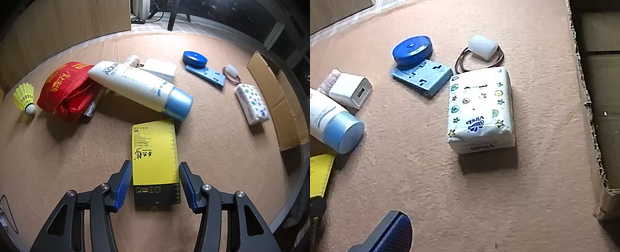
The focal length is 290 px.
The spot at pixel [505, 26] has a depth from the camera of 34.5 cm.
The nearer to the camera, of the spot at pixel [546, 170] and the spot at pixel [361, 19], is the spot at pixel [546, 170].
The scene depth at the spot at pixel [565, 64] is 28.8 cm.
